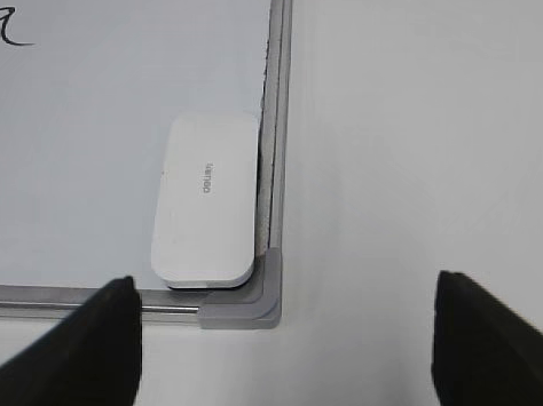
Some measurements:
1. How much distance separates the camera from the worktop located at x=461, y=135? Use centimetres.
41.5 centimetres
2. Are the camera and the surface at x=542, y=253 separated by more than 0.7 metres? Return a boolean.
False
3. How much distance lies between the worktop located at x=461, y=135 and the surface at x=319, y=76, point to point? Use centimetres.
12.3 centimetres
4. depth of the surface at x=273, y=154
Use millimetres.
405 millimetres
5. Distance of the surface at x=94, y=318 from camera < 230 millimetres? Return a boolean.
True
